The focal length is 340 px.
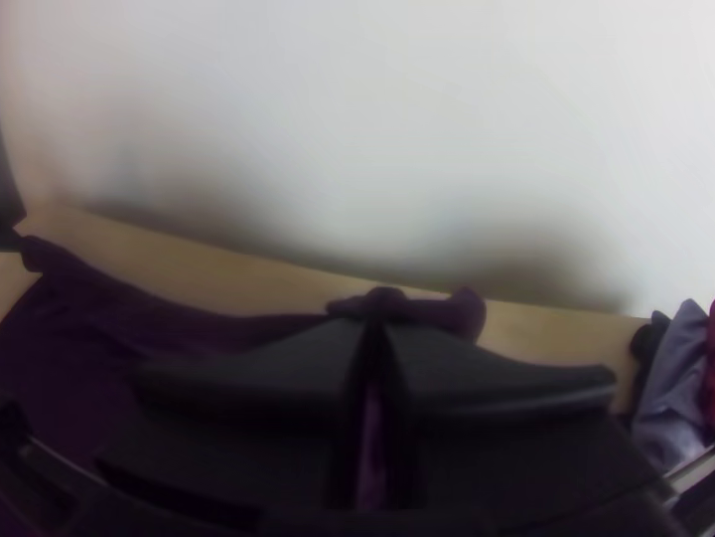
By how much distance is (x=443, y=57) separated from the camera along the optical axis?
0.298m

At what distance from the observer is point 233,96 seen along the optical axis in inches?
15.29

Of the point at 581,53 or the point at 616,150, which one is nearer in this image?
the point at 581,53

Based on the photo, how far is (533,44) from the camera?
258mm

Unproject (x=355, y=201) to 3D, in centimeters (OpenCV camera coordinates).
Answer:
(-0.4, -8.7, 44.0)

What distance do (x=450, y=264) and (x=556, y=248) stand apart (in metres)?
0.151

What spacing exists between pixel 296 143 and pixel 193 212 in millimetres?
250

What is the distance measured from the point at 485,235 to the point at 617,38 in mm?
300

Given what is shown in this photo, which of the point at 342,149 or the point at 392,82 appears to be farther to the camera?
the point at 342,149

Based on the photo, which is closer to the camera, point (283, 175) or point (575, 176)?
point (575, 176)

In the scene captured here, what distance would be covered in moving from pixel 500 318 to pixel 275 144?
34.2cm

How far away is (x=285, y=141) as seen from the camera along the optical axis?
0.411 metres

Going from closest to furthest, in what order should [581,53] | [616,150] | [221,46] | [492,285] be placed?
[581,53] < [616,150] < [221,46] < [492,285]

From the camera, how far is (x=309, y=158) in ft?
1.375

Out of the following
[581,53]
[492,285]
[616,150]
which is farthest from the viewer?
[492,285]

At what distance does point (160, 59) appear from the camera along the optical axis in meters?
0.373

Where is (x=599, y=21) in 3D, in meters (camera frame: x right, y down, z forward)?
(0.249, -0.247, 0.213)

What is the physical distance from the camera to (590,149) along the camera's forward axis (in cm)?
30.7

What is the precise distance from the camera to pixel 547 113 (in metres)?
0.301

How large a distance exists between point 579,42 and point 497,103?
12.2 cm

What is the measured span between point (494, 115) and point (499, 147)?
38 millimetres

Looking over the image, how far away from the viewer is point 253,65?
354mm

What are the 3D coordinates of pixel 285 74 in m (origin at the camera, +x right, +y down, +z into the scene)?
(-0.090, -0.228, 0.353)
